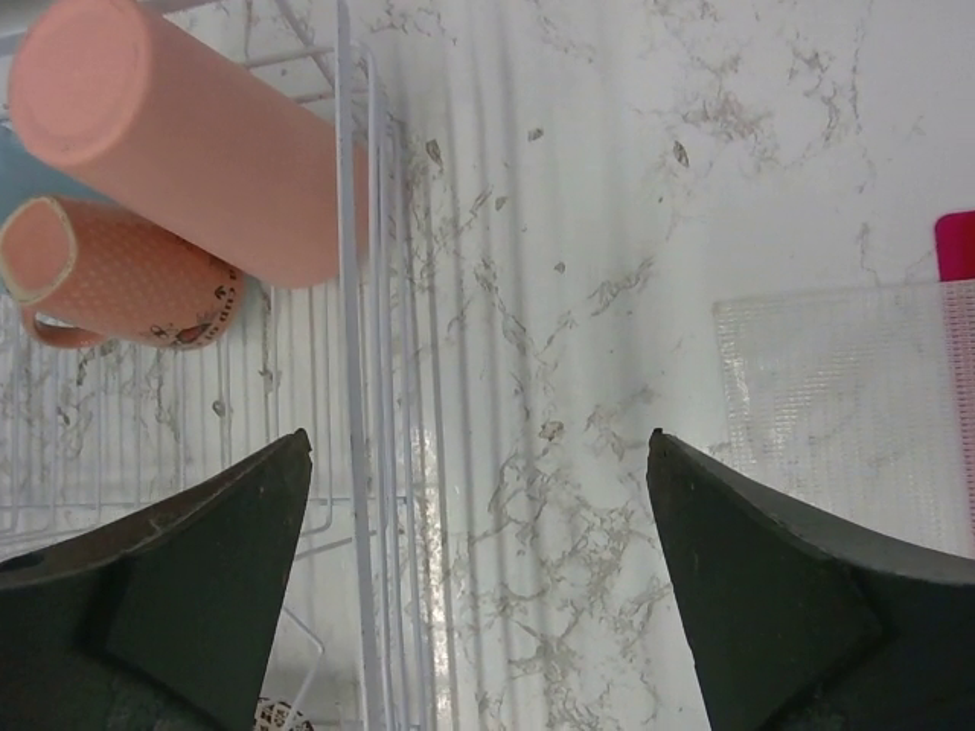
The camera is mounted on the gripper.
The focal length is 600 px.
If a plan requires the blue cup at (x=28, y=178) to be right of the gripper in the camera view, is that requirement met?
No.
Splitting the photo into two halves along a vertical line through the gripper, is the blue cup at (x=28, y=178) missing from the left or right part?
Right.
